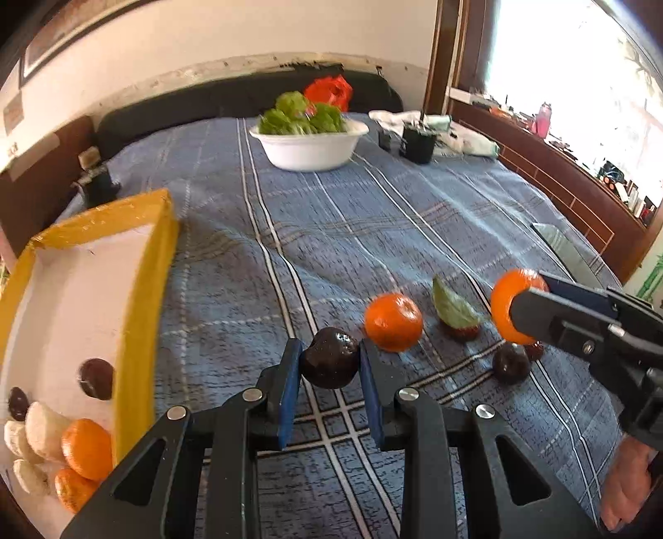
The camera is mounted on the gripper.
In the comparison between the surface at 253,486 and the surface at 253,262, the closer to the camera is the surface at 253,486.
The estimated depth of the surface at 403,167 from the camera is 32.1 centimeters.
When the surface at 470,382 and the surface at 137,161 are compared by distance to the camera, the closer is the surface at 470,382.
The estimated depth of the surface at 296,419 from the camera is 11.8 centimeters.
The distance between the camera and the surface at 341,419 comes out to 12.0 centimeters.
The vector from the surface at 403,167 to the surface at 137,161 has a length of 46.4 centimeters.
